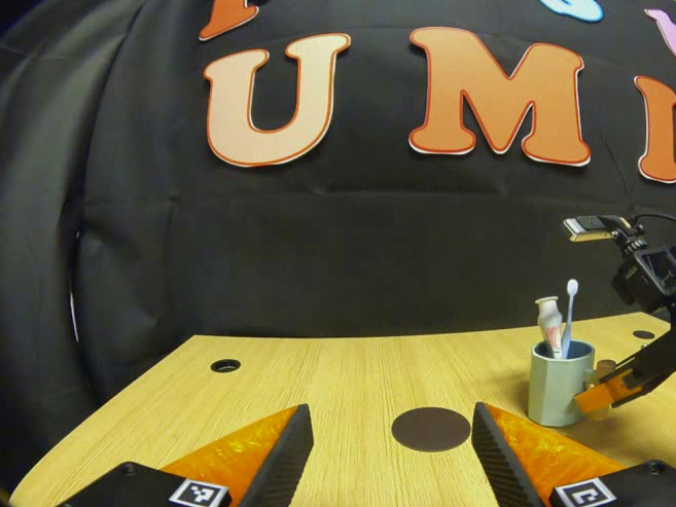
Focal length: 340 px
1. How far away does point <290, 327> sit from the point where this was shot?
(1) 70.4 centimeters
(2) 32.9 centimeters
1
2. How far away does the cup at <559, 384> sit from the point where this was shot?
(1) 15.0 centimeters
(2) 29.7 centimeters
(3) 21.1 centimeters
2
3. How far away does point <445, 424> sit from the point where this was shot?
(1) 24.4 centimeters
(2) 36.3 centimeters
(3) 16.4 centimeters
2
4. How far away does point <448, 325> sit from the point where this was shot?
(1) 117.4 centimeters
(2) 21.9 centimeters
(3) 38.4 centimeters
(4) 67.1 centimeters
4
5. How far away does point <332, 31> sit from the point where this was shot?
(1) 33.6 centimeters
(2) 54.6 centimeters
2
